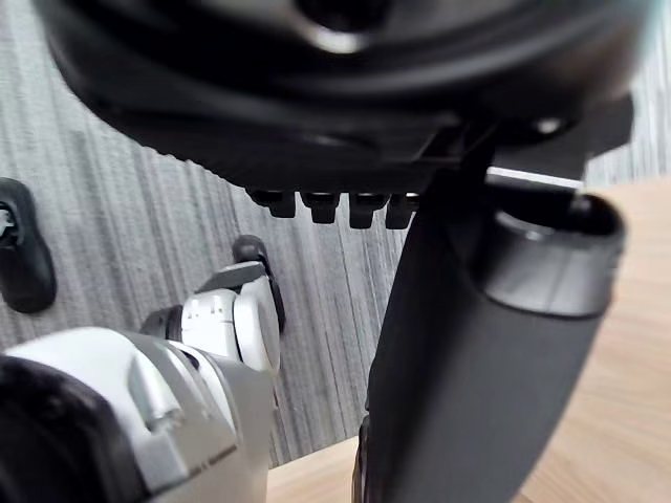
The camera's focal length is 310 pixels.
[request] Pixel (18, 173) is less than 30 inches from camera, true? Answer yes or no.
[reply] Yes.
[request] Camera-to-pixel (319, 181) range? A rough figure will do. Reply in plain English.
[reply] Seen from the camera, pixel (319, 181) lies at a depth of 3 inches.
[request] Which of these is closer to the viewer: pixel (230, 450) or pixel (9, 467)? Reply in plain English.
[reply] Comparing pixel (230, 450) and pixel (9, 467), the smaller distance from the camera belongs to pixel (9, 467).
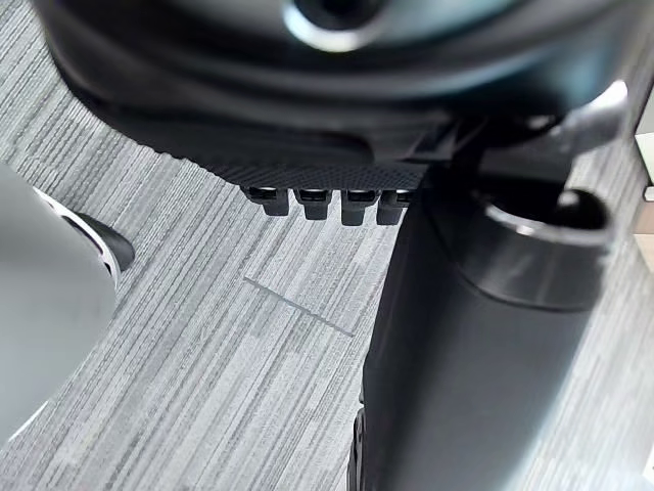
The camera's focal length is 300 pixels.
[request] Pixel (176, 260) is less than 43 inches from camera, true? Answer yes or no.
[reply] Yes.
[request] Camera-to-pixel (222, 447) range? A rough figure will do. Reply in plain English.
[reply] Seen from the camera, pixel (222, 447) lies at a depth of 24 inches.
[request] Which of these is closer to the viewer: pixel (234, 226) or pixel (568, 61)? Reply in plain English.
[reply] Comparing pixel (234, 226) and pixel (568, 61), the smaller distance from the camera belongs to pixel (568, 61).
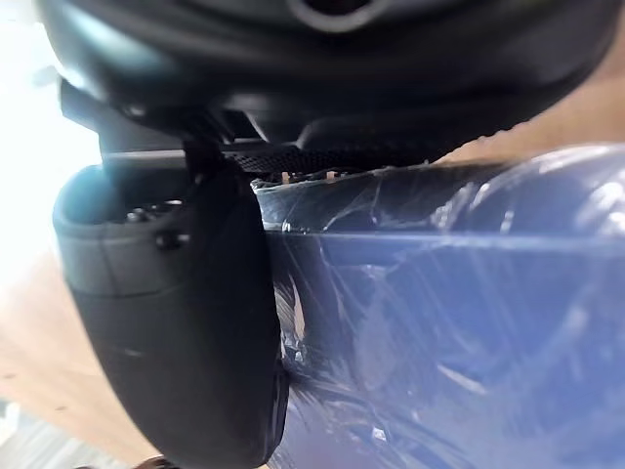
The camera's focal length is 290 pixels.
[request] Pixel (96, 174) is less than 1.4 inches from camera, true? Answer yes or no.
[reply] No.
[request] Camera-to-pixel (554, 78) range? A rough figure will do. Reply in plain English.
[reply] Seen from the camera, pixel (554, 78) lies at a depth of 2 inches.
[request] Which of these is closer to the viewer: pixel (199, 67) or pixel (410, 398)? Reply in plain English.
[reply] Comparing pixel (199, 67) and pixel (410, 398), the smaller distance from the camera belongs to pixel (199, 67).
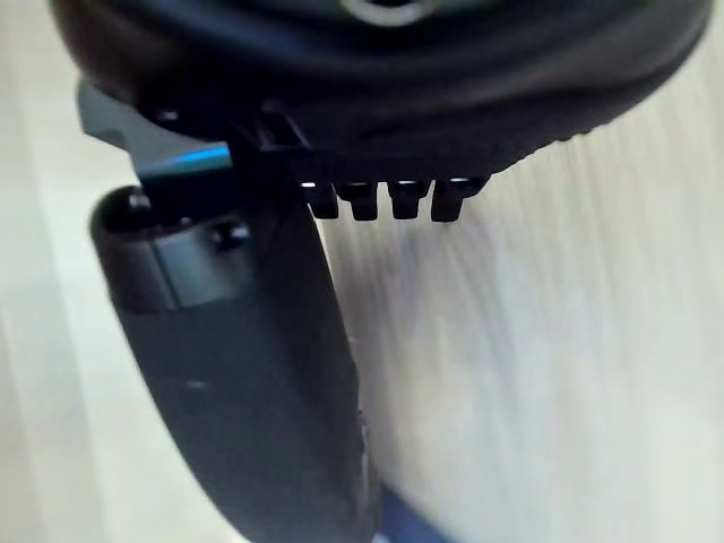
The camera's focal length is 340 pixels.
[request] Pixel (322, 330) is less than 4 inches from camera, true? Answer yes or no.
[reply] Yes.
[request] Camera-to-pixel (395, 273) range? A rough figure will do. Reply in plain English.
[reply] Seen from the camera, pixel (395, 273) lies at a depth of 10 inches.
[request] Which of these is closer to the viewer: pixel (505, 187) or pixel (695, 397)? Reply in plain English.
[reply] Comparing pixel (505, 187) and pixel (695, 397), the smaller distance from the camera belongs to pixel (695, 397).
